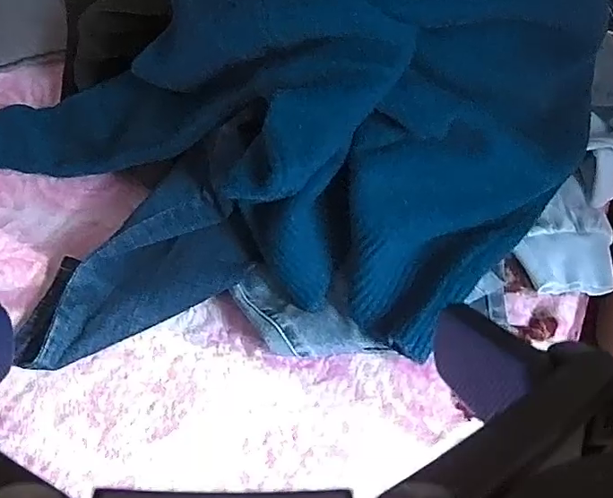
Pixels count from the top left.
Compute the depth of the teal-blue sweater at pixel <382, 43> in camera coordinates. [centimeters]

48.1 centimeters.

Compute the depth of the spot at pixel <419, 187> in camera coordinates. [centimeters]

55.0 centimeters.

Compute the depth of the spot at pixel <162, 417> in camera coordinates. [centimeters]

55.5 centimeters.

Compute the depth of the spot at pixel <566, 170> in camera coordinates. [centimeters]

58.0 centimeters.

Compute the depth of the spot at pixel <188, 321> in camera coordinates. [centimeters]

60.7 centimeters.

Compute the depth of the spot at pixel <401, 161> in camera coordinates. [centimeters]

54.5 centimeters.

